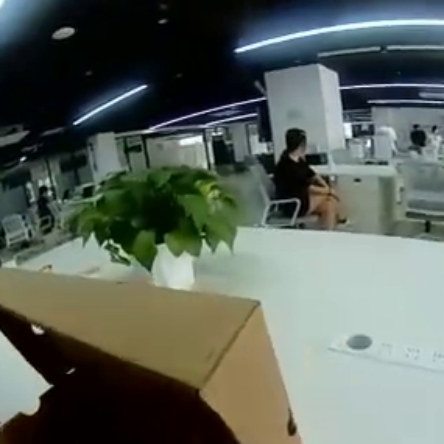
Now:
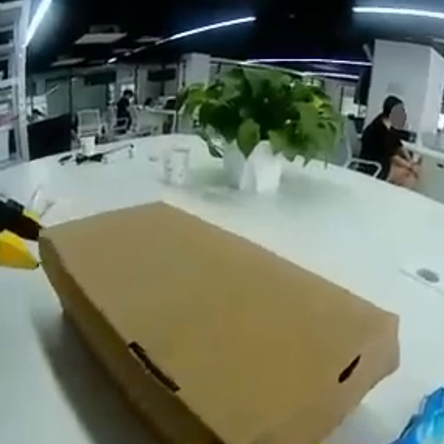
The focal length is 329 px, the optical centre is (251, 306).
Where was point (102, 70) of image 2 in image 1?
[16, 172]
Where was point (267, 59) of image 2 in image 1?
[168, 122]
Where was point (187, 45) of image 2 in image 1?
[90, 128]
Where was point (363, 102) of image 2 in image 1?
[268, 138]
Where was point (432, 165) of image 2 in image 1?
[349, 182]
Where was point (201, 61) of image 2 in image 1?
[107, 140]
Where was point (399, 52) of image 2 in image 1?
[289, 78]
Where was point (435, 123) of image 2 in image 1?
[342, 135]
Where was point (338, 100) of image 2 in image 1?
[245, 142]
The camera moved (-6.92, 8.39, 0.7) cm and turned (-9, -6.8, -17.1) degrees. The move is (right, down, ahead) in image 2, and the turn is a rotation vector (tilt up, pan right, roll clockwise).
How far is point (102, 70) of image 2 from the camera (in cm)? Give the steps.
Same point in image 1: (16, 172)
Lens distortion: too large to triangulate
Depth by eye ≈ 491.0 cm
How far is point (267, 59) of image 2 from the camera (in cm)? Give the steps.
Same point in image 1: (168, 122)
Lens distortion: too large to triangulate
Depth by eye ≈ 492.8 cm
